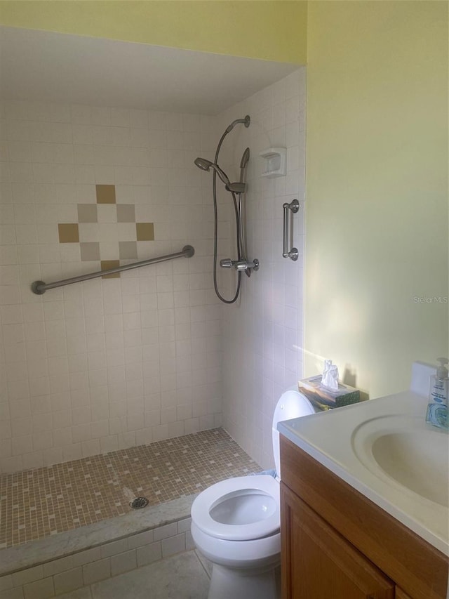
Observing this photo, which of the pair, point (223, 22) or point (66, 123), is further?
point (66, 123)

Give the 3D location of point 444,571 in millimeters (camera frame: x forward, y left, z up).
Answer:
(805, -388, -479)

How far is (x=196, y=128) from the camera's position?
106 inches

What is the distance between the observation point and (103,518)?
209 centimetres

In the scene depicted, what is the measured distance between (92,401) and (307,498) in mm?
1768

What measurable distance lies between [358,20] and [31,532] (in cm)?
242

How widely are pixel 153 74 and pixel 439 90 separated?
1193mm

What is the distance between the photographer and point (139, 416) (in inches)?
109

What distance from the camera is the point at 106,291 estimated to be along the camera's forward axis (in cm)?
260

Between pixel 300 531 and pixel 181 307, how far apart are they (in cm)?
174

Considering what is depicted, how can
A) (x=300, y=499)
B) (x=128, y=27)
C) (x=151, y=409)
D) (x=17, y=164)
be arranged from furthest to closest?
(x=151, y=409)
(x=17, y=164)
(x=128, y=27)
(x=300, y=499)

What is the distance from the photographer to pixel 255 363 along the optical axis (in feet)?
8.18

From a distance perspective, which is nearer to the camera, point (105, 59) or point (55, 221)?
point (105, 59)

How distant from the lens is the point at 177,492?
2285 mm

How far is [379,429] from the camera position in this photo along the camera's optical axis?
1.22 meters

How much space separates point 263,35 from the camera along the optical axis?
178cm

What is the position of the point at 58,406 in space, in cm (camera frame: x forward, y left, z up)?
(257, 94, -61)

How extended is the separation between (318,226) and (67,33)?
1.14 metres

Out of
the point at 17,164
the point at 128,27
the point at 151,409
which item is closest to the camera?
the point at 128,27

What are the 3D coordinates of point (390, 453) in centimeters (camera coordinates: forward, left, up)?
(121, -44, -41)

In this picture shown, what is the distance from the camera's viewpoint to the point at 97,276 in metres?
2.51

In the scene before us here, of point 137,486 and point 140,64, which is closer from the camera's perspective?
point 140,64

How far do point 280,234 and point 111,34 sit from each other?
1.07 metres
